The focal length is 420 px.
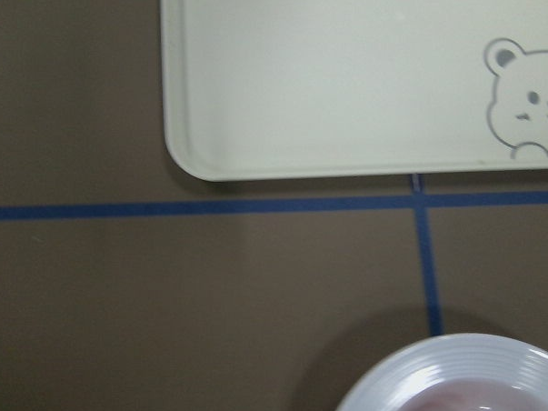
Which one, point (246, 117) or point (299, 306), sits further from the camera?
point (246, 117)

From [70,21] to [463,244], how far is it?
36.1 cm

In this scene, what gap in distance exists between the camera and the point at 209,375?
299 mm

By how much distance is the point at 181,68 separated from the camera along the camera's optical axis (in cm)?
33.4

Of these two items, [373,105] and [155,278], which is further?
[373,105]

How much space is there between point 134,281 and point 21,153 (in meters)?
0.136

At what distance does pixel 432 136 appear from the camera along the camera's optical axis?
1.077 ft

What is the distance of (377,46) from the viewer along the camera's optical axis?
343 mm

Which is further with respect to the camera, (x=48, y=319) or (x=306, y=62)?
(x=306, y=62)

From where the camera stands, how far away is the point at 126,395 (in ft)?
0.972

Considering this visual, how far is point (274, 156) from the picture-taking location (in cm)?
32.6

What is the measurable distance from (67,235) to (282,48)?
0.723 feet

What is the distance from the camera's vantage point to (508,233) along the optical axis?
0.318m

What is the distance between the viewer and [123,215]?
319 millimetres

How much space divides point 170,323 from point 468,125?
272 millimetres

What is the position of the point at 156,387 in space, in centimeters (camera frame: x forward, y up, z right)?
(29.7, -12.8, -8.2)

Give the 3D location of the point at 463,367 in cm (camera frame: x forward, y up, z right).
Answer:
(26.9, -10.4, 12.1)

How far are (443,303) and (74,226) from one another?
0.917 ft

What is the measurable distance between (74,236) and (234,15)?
0.708ft

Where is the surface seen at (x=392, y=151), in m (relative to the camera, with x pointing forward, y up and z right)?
(0.326, 0.042, 0.091)

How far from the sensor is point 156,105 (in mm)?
336
